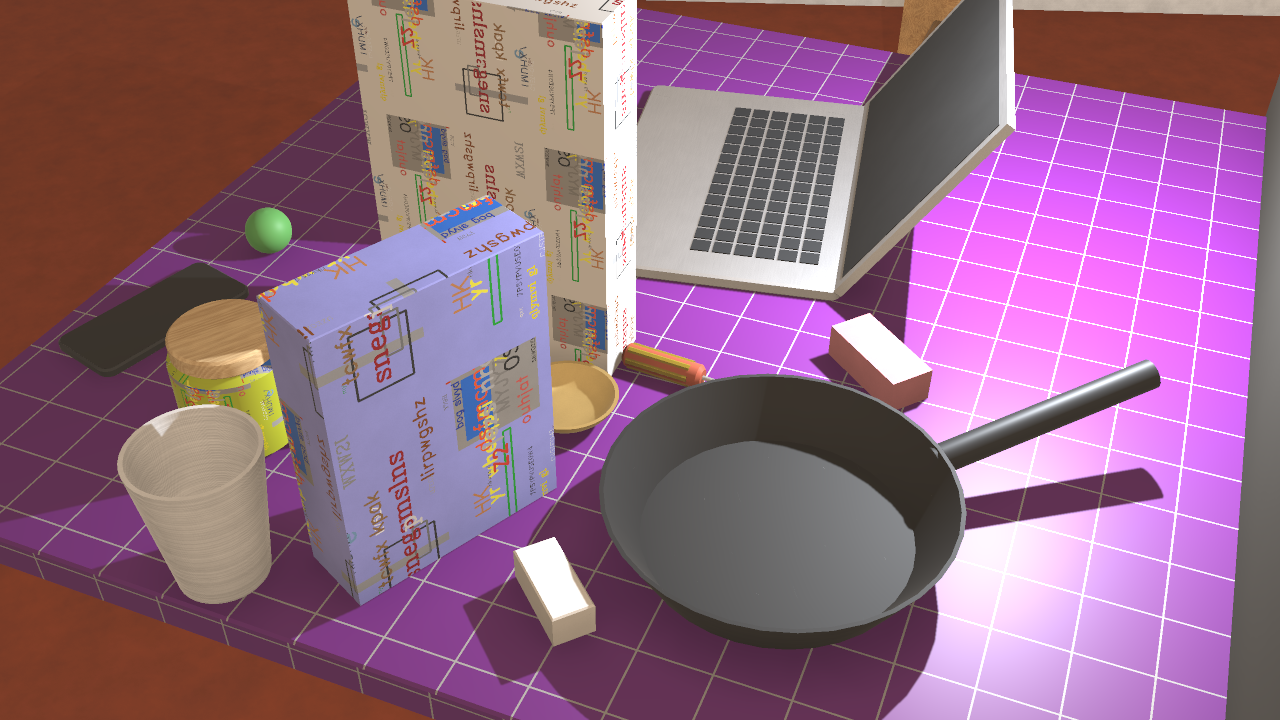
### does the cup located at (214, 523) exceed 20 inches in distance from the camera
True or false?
true

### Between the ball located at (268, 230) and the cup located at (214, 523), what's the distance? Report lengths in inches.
~15.9 inches

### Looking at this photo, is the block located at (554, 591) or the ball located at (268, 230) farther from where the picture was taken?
the ball

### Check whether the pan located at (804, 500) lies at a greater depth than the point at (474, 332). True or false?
true

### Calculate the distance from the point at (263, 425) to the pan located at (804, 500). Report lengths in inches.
~15.1 inches

